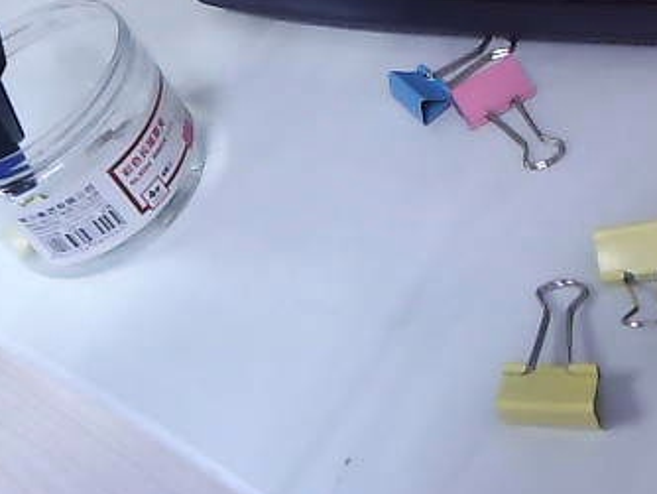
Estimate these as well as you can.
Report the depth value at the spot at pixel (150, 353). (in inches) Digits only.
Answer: 12.8
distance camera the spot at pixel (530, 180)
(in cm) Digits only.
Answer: 30.8
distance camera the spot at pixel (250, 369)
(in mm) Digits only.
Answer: 304
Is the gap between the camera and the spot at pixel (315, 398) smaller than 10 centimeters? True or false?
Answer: False
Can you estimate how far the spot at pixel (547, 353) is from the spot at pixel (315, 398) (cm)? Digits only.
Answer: 7.2
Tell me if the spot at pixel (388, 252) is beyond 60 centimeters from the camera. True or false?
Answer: False
